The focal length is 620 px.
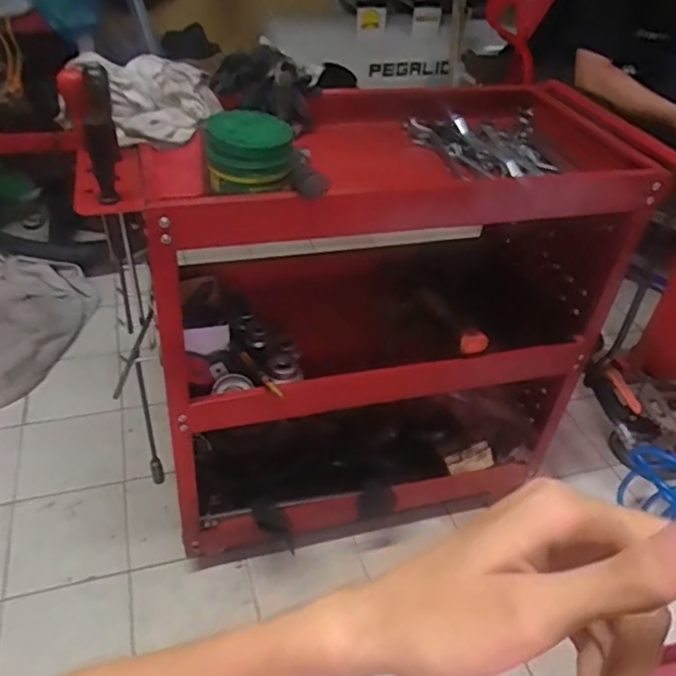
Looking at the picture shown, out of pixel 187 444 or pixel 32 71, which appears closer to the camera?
pixel 187 444

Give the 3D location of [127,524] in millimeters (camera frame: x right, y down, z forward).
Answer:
(-393, 349, 1158)

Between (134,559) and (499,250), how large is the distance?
2.893 feet

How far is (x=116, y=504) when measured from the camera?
3.944 ft

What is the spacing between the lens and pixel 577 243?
110.5 cm

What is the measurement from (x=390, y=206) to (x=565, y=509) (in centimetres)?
62.5

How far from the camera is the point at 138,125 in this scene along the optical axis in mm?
768

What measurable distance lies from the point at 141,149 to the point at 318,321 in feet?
1.511

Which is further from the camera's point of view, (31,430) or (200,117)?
(31,430)

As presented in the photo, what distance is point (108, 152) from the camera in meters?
0.661

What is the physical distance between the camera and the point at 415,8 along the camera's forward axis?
2633 millimetres

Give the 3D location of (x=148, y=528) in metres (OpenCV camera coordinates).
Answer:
(-0.360, 0.361, 1.178)

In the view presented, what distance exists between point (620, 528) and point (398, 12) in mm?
2841

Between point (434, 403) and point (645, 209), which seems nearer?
point (645, 209)

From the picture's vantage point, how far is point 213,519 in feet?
3.434

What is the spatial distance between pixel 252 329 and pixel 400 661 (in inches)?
32.06

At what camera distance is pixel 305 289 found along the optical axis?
1152mm

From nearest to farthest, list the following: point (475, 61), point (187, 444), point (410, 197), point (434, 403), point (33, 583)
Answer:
point (410, 197) → point (187, 444) → point (33, 583) → point (434, 403) → point (475, 61)

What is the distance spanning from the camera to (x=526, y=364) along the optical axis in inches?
40.22

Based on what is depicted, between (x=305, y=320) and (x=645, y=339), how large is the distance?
101.2cm

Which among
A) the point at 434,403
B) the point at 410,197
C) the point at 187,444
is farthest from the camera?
the point at 434,403

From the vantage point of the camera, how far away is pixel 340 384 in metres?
0.929

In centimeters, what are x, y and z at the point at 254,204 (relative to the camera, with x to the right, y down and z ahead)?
(-9.6, -15.3, 71.0)
